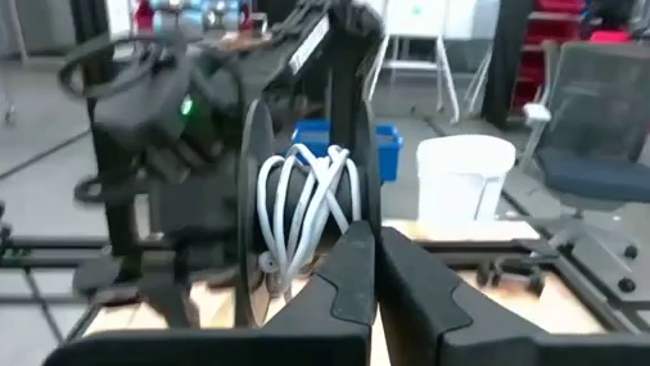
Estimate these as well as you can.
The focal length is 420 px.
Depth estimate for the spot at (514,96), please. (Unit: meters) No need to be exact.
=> Approximately 4.1 meters
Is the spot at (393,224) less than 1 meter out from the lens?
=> Yes
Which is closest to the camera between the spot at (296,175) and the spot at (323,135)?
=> The spot at (296,175)
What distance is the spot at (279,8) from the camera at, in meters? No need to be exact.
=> Approximately 3.7 meters
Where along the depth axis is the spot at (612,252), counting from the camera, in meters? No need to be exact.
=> Approximately 2.1 meters
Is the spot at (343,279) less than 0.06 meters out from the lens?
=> No
